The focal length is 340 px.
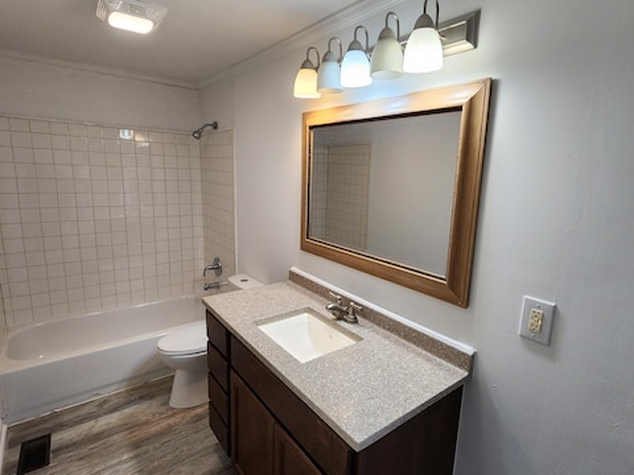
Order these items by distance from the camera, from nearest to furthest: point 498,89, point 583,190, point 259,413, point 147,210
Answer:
point 583,190 < point 498,89 < point 259,413 < point 147,210

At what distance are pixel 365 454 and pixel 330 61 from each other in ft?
4.63

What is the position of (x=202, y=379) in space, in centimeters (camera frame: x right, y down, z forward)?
(-76, 96, 236)

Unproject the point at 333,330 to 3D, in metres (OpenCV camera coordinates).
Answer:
(0.08, 0.43, 1.55)

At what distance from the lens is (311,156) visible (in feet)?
6.07

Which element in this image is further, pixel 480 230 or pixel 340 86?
pixel 340 86

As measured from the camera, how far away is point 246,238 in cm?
259

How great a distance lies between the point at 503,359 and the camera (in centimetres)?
108

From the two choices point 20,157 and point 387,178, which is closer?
point 387,178

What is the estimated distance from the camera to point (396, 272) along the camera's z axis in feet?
4.59

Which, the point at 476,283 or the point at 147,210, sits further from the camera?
the point at 147,210

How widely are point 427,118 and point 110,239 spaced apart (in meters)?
2.80

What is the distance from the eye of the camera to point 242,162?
2522mm

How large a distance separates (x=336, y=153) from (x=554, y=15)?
1.01 m

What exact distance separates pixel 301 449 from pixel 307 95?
1406mm

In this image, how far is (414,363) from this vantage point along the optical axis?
122 cm

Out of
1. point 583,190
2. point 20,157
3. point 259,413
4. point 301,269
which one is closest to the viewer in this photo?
point 583,190

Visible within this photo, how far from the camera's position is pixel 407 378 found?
1128mm

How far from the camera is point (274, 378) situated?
4.11ft

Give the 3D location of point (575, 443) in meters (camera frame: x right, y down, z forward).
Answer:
(0.75, 0.59, 0.92)

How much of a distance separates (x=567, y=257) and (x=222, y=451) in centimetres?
195

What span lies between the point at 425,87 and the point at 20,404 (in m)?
2.88

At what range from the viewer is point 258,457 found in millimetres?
1415
